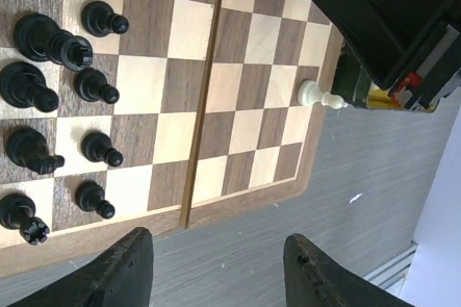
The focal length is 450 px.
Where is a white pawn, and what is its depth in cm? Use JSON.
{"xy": [310, 95], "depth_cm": 34.1}
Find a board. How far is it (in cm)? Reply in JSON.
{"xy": [277, 41], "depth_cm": 29.9}
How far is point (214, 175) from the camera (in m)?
0.30
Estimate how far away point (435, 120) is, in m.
0.66
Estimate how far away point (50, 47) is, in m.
0.17
